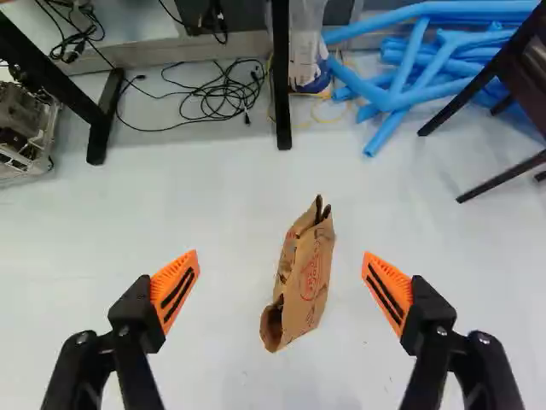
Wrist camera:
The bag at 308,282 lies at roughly 60.5 centimeters from the camera.
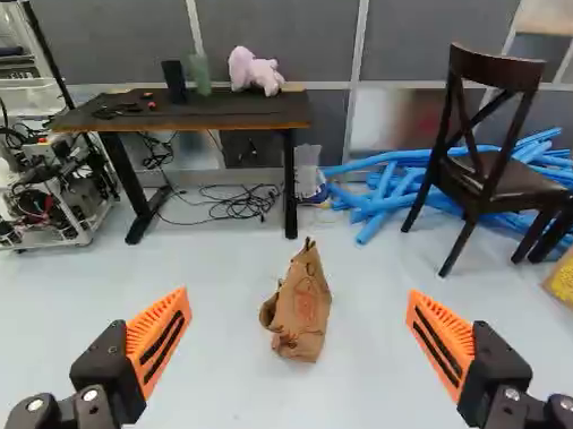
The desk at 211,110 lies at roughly 131.2 centimeters from the camera.
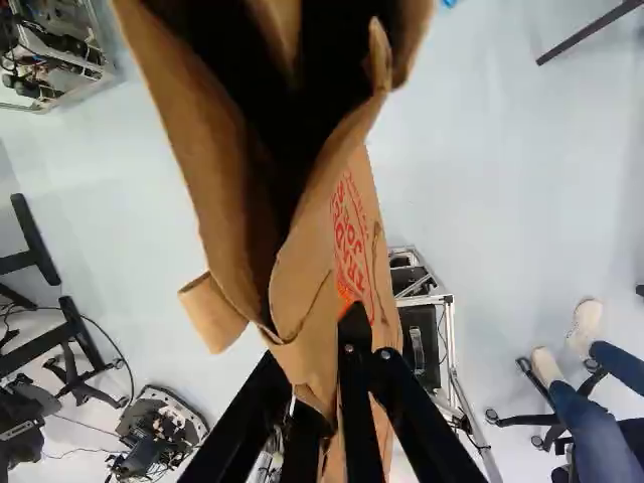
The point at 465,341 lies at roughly 134.3 centimeters from the camera.
